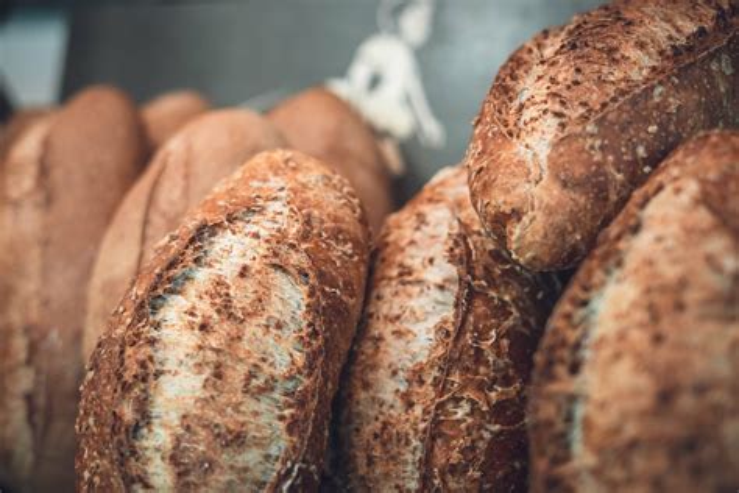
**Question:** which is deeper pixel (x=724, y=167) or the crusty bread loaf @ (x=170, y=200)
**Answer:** the crusty bread loaf @ (x=170, y=200)

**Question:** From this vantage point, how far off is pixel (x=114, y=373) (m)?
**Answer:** 0.504 meters

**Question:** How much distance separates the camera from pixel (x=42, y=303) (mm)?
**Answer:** 652 millimeters

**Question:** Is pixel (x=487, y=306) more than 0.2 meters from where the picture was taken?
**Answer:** yes

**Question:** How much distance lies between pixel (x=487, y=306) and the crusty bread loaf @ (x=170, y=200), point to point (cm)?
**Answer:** 19.6 centimeters

